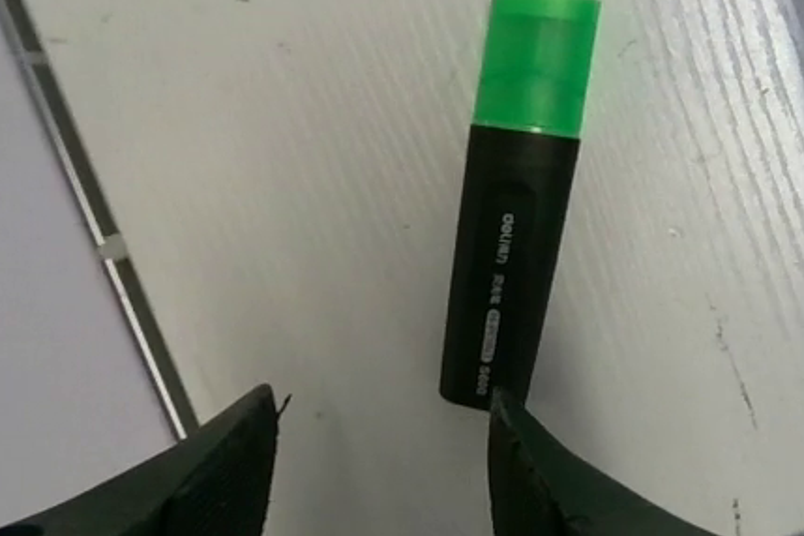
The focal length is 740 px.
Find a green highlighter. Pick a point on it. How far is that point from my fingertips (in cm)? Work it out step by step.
Where the fingertips would meet: at (379, 404), depth ≈ 14.9 cm
Green highlighter: at (525, 134), depth ≈ 17.5 cm
Forward = object depth - fingertip depth = 17.5 - 14.9 = 2.6 cm
Right of the fingertips ≈ 3.4 cm
Down from the fingertips ≈ -6.1 cm
Distance = √(forward² + right² + down²) = √(2.6² + 3.4² + (-6.1)²) = 7.5 cm
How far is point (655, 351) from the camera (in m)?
0.191
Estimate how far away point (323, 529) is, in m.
0.229
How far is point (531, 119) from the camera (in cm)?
17.4
